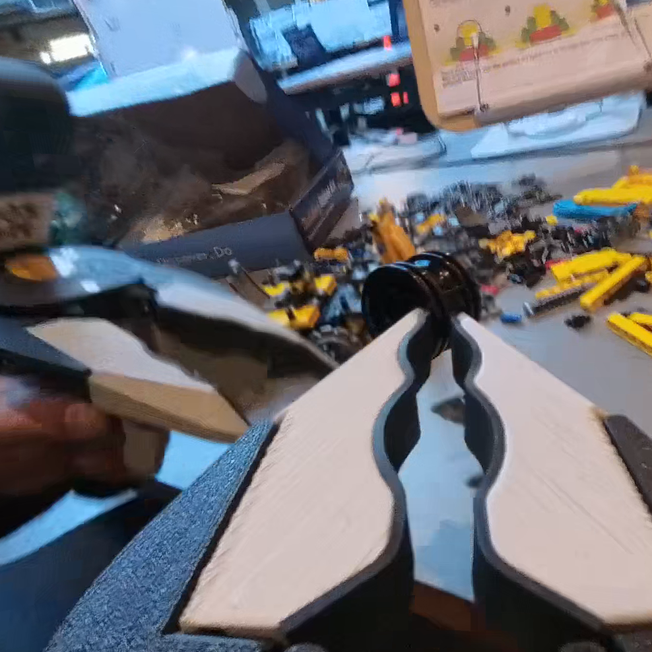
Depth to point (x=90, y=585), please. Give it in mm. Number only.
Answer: 456
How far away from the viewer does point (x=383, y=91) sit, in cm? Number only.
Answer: 244.2
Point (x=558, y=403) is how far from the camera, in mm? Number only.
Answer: 92
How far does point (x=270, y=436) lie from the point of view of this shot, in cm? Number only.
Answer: 9.5
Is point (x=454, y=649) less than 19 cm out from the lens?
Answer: nope
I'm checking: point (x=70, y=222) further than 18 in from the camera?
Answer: yep
